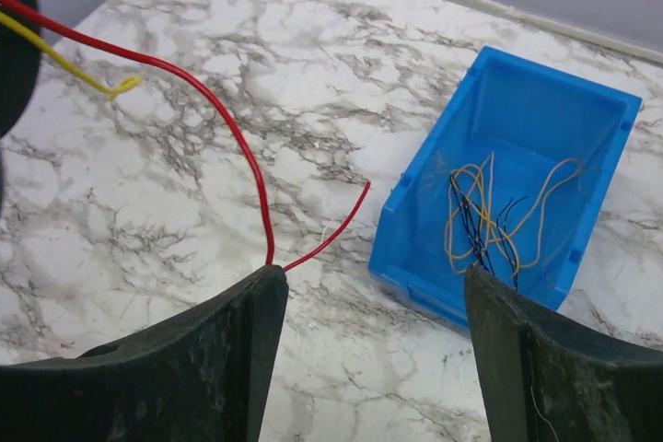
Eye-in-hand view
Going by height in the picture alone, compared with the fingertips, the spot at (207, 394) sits lower.
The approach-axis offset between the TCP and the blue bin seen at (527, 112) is 27 centimeters.
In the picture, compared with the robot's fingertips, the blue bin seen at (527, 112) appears higher.
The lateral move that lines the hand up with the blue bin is 15 centimeters right.
